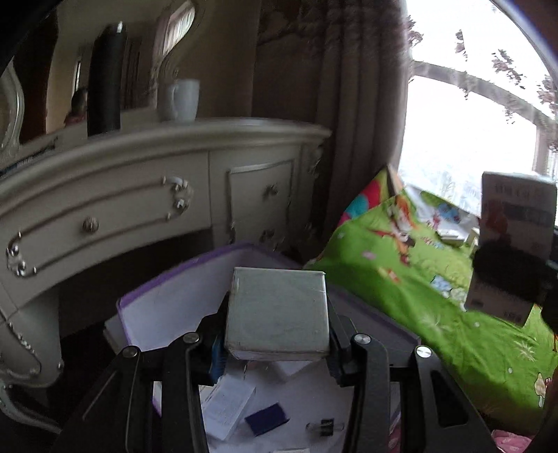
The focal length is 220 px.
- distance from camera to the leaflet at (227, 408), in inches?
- 7.6 in
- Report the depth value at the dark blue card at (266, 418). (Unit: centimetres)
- 19.8 cm
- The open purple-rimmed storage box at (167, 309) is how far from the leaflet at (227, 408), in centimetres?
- 16.9 cm
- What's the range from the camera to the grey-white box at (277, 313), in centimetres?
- 8.7 cm
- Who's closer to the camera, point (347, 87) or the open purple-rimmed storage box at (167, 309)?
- the open purple-rimmed storage box at (167, 309)
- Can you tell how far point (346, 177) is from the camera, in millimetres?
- 581 mm
